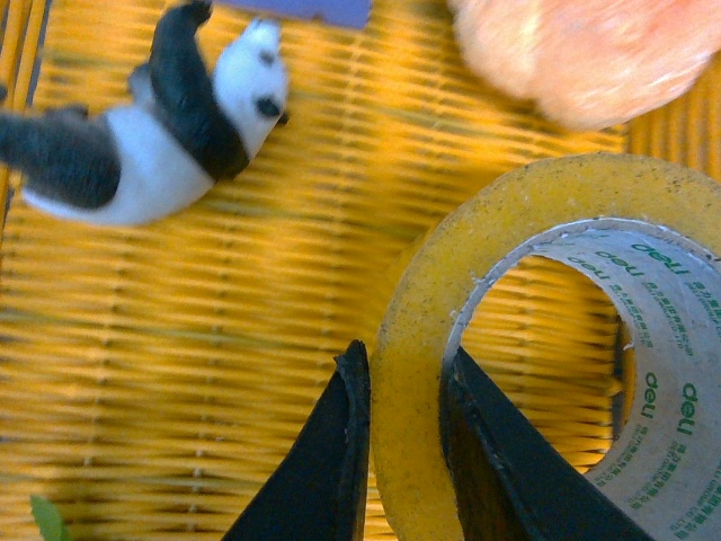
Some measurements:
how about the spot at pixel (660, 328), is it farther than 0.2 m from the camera No.
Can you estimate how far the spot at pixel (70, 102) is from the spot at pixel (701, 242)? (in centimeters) I get 18.6 cm.
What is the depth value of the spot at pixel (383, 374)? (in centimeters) 9.0 cm, roughly.
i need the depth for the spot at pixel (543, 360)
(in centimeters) I'd estimate 16.5 cm.
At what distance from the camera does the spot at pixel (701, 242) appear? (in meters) The spot at pixel (701, 242) sits about 0.099 m away.
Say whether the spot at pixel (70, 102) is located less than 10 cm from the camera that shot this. No.
